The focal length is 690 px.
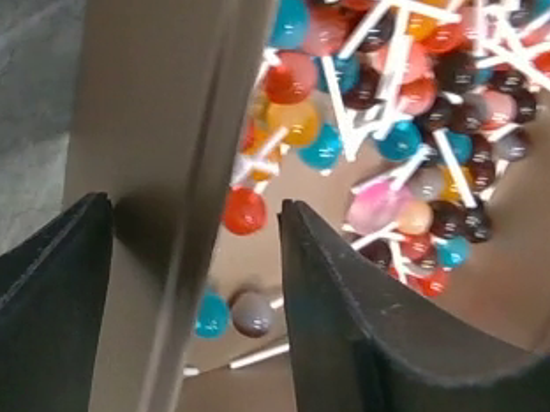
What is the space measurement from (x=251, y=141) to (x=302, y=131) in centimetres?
1.6

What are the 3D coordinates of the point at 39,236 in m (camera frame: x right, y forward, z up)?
(-0.040, 0.115, -0.005)

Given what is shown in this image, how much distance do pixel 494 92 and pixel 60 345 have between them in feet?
0.596

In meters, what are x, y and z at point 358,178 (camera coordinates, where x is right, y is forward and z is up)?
(0.028, 0.235, 0.010)

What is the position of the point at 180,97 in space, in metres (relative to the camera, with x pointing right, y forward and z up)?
(-0.016, 0.118, 0.019)

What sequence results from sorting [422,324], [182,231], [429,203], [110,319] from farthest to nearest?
[429,203] > [110,319] > [182,231] > [422,324]

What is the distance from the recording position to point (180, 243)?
12.6 centimetres

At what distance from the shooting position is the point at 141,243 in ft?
0.453

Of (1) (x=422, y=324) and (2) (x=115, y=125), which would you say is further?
(2) (x=115, y=125)

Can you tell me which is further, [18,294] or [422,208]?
[422,208]

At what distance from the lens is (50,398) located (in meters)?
0.100

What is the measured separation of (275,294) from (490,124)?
0.312 ft

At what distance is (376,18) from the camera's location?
17.4 centimetres

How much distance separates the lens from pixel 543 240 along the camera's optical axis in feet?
0.901

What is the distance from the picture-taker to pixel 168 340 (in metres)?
0.139

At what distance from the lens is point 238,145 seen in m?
0.116

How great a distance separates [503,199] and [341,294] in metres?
0.209

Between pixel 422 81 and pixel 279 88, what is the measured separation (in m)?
0.055

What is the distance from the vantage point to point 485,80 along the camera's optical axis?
229mm

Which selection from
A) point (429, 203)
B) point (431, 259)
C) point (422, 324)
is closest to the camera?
point (422, 324)

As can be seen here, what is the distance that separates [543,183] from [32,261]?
0.218 metres

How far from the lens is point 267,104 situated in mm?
182

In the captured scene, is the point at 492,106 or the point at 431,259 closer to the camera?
the point at 492,106
